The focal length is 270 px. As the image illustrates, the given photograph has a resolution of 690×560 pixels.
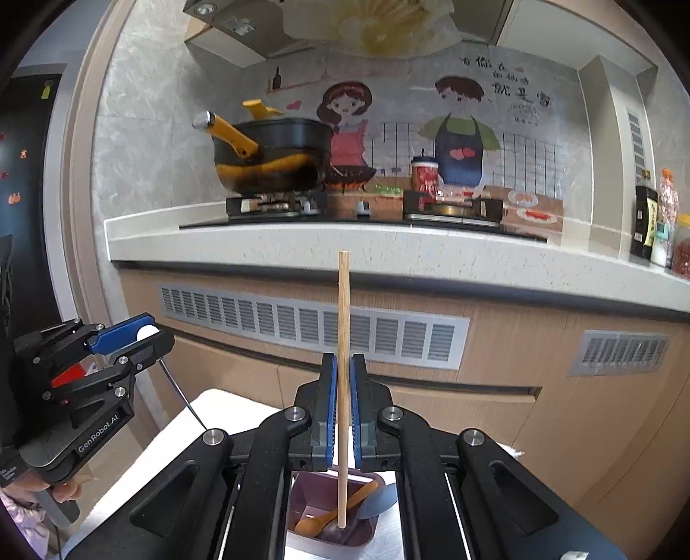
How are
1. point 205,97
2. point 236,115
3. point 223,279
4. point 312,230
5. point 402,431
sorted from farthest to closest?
point 236,115 > point 205,97 > point 223,279 > point 312,230 > point 402,431

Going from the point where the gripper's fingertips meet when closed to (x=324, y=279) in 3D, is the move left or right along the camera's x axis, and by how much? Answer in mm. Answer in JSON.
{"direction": "left", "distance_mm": 27}

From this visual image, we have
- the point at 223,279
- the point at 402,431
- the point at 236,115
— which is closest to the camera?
the point at 402,431

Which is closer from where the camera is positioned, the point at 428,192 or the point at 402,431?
the point at 402,431

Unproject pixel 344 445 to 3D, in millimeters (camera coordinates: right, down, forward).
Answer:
(1, 73, 113)

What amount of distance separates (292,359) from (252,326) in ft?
0.291

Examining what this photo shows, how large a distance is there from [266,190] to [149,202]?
0.390m

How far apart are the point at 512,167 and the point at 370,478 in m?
0.908

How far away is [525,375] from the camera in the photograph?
1.024ft

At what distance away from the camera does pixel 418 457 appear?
62 millimetres

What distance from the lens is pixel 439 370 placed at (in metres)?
0.351

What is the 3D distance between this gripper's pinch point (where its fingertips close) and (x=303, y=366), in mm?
328

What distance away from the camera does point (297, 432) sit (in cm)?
7.7

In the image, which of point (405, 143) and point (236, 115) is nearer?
point (405, 143)

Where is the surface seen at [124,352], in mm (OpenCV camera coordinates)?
(-140, 38, 125)

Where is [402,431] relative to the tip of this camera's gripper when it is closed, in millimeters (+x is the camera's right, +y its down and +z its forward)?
(18, 7, -55)

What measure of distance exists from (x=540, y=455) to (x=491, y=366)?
288mm

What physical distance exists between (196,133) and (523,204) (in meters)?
1.128

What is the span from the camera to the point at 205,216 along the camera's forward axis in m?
0.811

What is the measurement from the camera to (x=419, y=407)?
38.0 centimetres

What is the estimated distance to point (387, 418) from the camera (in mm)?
81

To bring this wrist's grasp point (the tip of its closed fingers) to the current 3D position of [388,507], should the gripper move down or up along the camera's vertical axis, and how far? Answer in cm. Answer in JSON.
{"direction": "down", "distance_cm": 15.7}

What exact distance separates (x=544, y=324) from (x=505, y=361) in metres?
0.077

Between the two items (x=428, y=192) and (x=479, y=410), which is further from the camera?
(x=428, y=192)

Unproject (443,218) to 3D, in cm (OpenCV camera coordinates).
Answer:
(19.4, -14.4, 47.6)

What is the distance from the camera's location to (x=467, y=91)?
618mm

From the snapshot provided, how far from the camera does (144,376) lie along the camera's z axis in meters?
0.615
